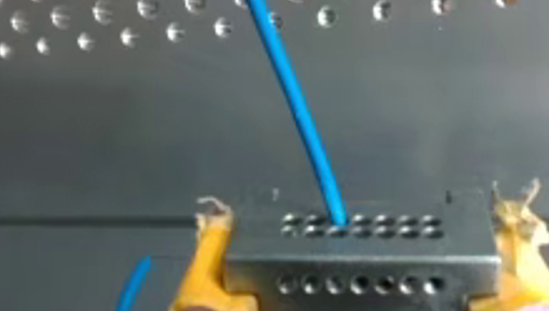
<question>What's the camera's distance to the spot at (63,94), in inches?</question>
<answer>Around 12.1 inches.</answer>
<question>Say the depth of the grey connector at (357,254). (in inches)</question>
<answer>I'd estimate 4.5 inches.</answer>
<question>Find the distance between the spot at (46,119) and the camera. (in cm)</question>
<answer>The spot at (46,119) sits about 31.3 centimeters away.</answer>
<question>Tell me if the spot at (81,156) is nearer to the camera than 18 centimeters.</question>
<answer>No</answer>
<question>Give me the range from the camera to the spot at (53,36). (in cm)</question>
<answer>That's 30.5 centimeters.</answer>
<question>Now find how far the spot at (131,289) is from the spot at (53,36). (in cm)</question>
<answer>I'd say 10.3 centimeters.</answer>
